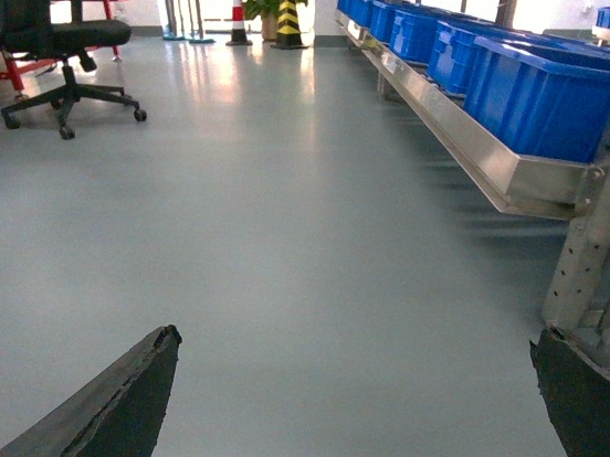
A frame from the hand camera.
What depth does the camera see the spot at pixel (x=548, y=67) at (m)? I'd estimate 0.721 metres.
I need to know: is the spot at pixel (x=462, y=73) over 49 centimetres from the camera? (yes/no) Yes.
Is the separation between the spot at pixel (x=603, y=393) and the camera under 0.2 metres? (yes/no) Yes.
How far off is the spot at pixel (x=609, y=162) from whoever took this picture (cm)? Depth: 69.8 centimetres.
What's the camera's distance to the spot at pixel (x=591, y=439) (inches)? It's about 3.1 inches away.
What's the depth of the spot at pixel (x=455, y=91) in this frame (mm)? Depth: 1188 millimetres.
